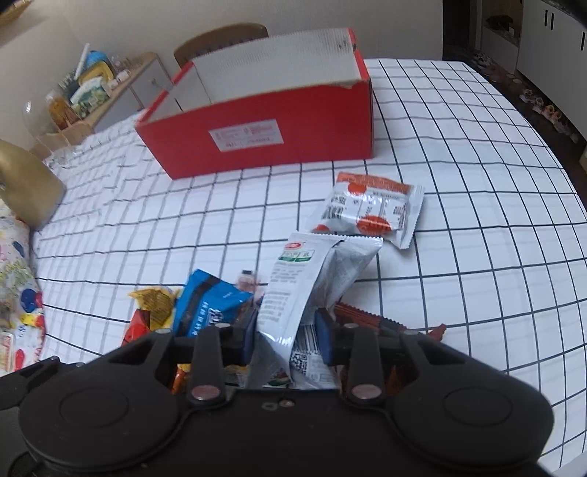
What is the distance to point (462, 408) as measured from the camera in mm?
44

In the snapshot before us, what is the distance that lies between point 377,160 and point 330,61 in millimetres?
215

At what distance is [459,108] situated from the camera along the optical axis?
0.320 m

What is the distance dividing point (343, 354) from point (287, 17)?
122.1 centimetres

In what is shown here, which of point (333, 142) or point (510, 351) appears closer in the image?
point (510, 351)

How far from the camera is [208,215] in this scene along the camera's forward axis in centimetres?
31.5

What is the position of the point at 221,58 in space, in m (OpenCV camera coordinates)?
(-0.114, -0.327, 0.374)

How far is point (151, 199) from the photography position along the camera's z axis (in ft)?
1.186

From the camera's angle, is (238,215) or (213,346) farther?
(238,215)

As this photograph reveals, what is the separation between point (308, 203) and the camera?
0.949 feet

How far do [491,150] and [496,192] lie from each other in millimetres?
78

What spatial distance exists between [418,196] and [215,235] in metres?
0.219

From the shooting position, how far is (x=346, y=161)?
12.10 inches

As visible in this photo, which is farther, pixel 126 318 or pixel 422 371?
pixel 126 318

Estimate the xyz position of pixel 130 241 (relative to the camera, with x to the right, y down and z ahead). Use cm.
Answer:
(-21.5, -1.1, 32.9)

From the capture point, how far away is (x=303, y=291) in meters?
0.127

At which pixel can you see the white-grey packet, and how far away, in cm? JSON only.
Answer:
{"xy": [294, 290], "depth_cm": 12.9}

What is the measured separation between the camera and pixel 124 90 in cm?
73.7
